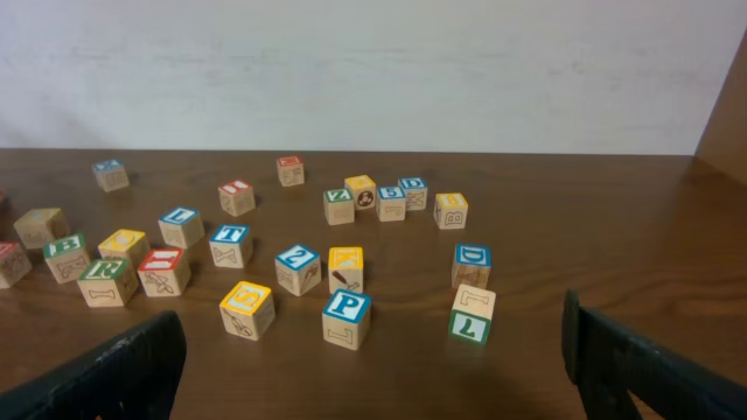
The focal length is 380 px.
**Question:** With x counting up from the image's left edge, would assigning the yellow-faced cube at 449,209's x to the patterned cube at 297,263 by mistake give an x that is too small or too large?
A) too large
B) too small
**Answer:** A)

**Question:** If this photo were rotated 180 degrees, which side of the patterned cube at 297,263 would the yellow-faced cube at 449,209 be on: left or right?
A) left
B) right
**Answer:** A)

